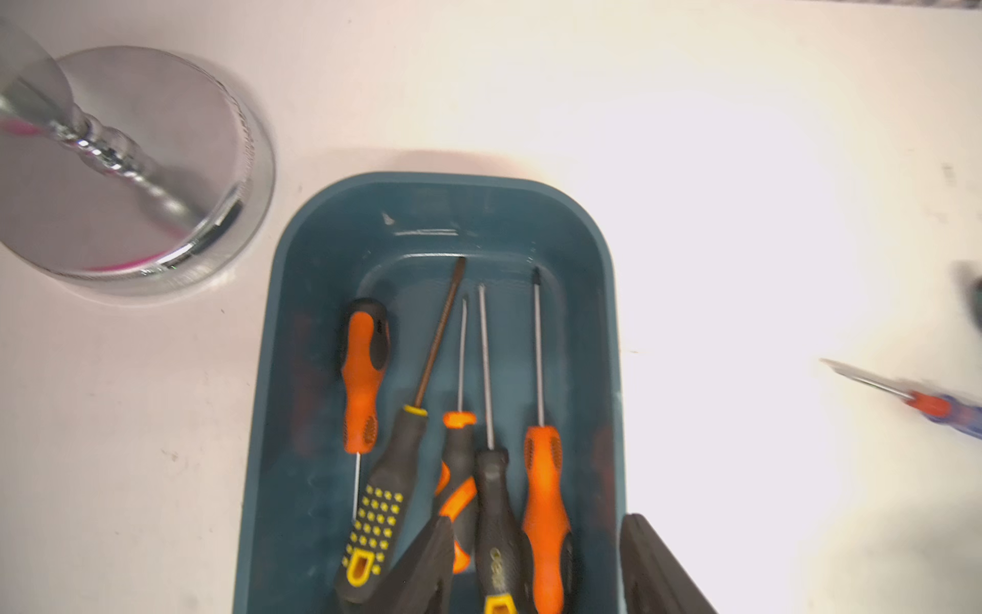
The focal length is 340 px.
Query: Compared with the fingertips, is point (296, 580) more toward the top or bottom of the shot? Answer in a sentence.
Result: Point (296, 580) is closer to the bottom edge than the fingertips.
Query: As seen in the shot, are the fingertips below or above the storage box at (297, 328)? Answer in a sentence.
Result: In the shot, the fingertips are below the storage box at (297, 328).
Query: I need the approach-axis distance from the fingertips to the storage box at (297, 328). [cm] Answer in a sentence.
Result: The storage box at (297, 328) lies ahead of the gripper tips, along the gripper axis, by 9.2 cm.
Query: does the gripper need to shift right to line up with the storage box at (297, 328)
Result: No.
